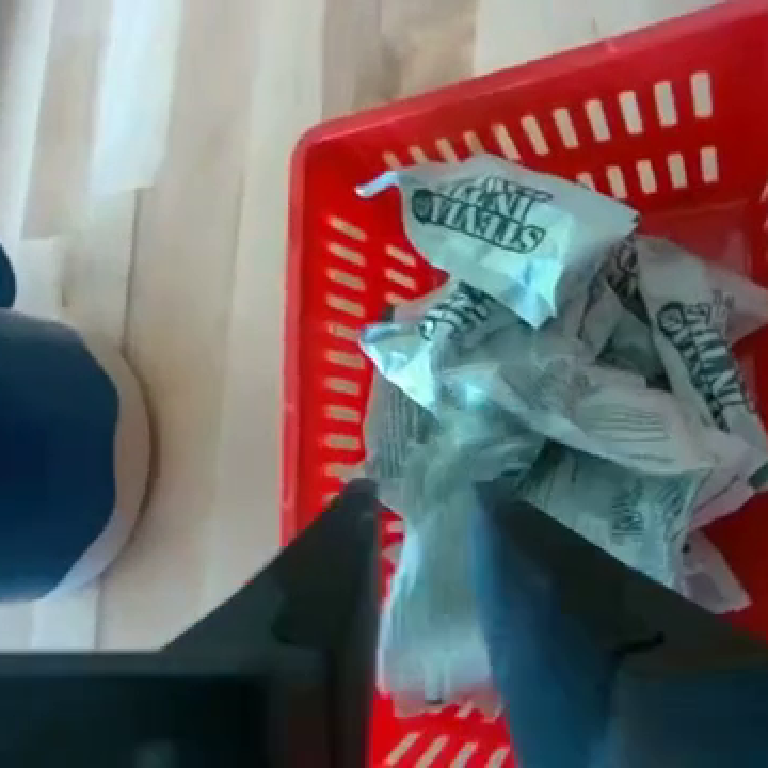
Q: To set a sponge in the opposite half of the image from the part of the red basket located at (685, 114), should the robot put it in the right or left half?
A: left
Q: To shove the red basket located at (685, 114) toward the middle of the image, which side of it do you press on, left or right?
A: right
